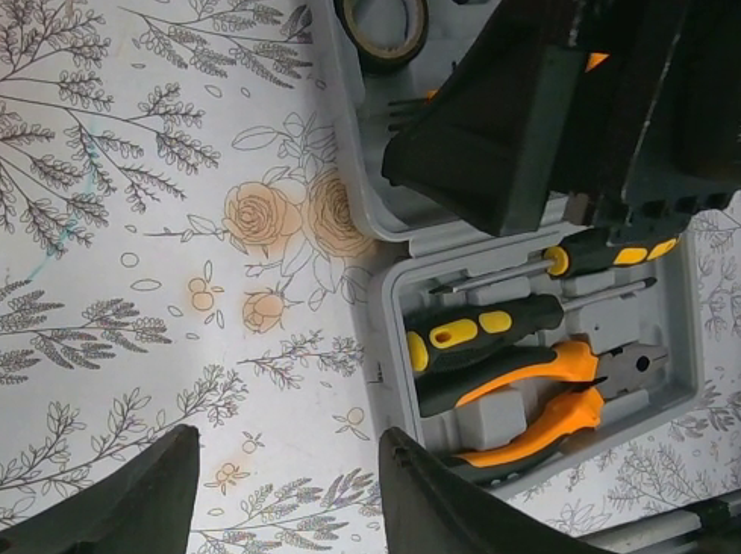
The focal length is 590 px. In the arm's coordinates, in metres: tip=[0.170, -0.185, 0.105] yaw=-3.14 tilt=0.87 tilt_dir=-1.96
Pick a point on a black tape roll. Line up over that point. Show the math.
Black tape roll: at (379, 59)
Spot straight below the gripper: (189, 392)
Error right in the image ≈ 0.074 m
Error up in the image ≈ 0.135 m
Image right, in the arm's axes = (cos(yaw), sin(yaw)) = (cos(-3.14), sin(-3.14)) = (-1.000, -0.002)
Image up, in the arm's axes = (-sin(yaw), cos(yaw)) = (0.002, -1.000)
Move = error right * image right + error up * image up = 0.074 * (-1.000, -0.002) + 0.135 * (0.002, -1.000) = (-0.074, -0.135) m
Target = tip + move = (0.170, -0.185) + (-0.074, -0.135) = (0.096, -0.320) m
Distance to move = sqrt((-0.074)^2 + (-0.135)^2) = 0.154 m
Lined up before moving (within 0.02 m)? 0.154 >= 0.02, so no
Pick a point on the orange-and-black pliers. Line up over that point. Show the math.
Orange-and-black pliers: at (619, 373)
Spot straight below the gripper: (189, 392)
Error right in the image ≈ 0.220 m
Error up in the image ≈ 0.002 m
Image right, in the arm's axes = (cos(yaw), sin(yaw)) = (cos(-3.14), sin(-3.14)) = (-1.000, -0.002)
Image up, in the arm's axes = (-sin(yaw), cos(yaw)) = (0.002, -1.000)
Move = error right * image right + error up * image up = 0.220 * (-1.000, -0.002) + 0.002 * (0.002, -1.000) = (-0.220, -0.002) m
Target = tip + move = (0.170, -0.185) + (-0.220, -0.002) = (-0.050, -0.187) m
Distance to move = sqrt((-0.220)^2 + (-0.002)^2) = 0.220 m
Lined up before moving (within 0.02 m)? 0.220 >= 0.02, so no
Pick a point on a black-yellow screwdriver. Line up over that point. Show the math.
Black-yellow screwdriver: at (450, 339)
Spot straight below the gripper: (189, 392)
Error right in the image ≈ 0.105 m
Error up in the image ≈ 0.021 m
Image right, in the arm's axes = (cos(yaw), sin(yaw)) = (cos(-3.14), sin(-3.14)) = (-1.000, -0.002)
Image up, in the arm's axes = (-sin(yaw), cos(yaw)) = (0.002, -1.000)
Move = error right * image right + error up * image up = 0.105 * (-1.000, -0.002) + 0.021 * (0.002, -1.000) = (-0.105, -0.021) m
Target = tip + move = (0.170, -0.185) + (-0.105, -0.021) = (0.065, -0.206) m
Distance to move = sqrt((-0.105)^2 + (-0.021)^2) = 0.107 m
Lined up before moving (within 0.02 m)? 0.107 >= 0.02, so no
